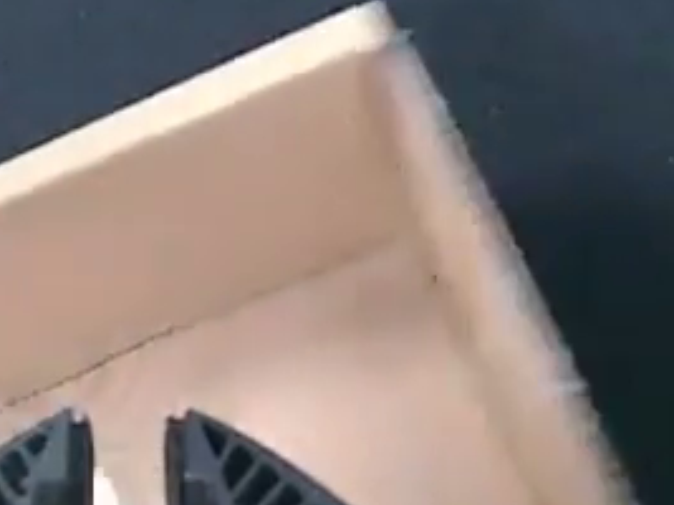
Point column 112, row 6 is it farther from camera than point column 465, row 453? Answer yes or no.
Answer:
yes
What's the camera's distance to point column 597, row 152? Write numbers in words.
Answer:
seven inches
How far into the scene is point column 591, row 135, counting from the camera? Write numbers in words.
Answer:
seven inches
